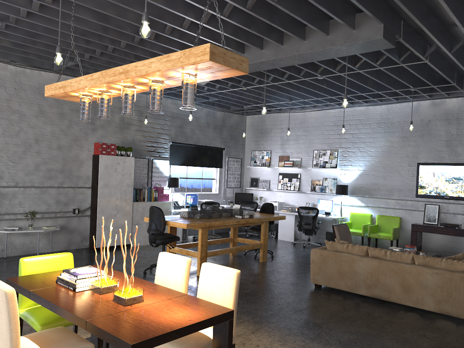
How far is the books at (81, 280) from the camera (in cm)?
328.0
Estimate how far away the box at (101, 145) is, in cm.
866.2
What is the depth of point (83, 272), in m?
3.265
